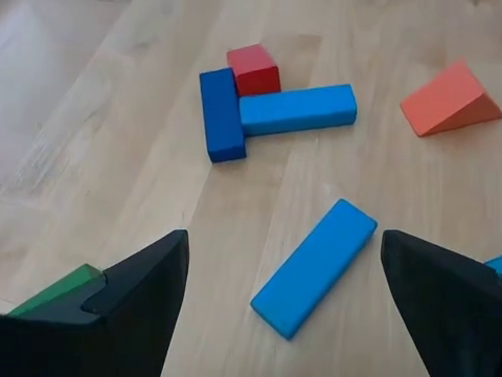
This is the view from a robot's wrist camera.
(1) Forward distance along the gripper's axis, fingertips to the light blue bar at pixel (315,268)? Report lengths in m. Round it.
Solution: 0.05 m
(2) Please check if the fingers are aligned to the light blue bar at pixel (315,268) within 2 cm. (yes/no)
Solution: no
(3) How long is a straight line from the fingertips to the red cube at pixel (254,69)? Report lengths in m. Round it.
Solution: 0.16 m
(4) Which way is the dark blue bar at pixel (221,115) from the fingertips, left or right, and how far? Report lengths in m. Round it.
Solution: left: 0.03 m
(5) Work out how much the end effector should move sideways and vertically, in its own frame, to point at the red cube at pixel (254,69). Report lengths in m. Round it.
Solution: left: 0.01 m, up: 0.05 m
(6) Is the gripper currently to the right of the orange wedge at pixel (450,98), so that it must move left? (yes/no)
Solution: no
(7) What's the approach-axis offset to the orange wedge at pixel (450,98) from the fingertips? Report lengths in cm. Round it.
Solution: 12 cm
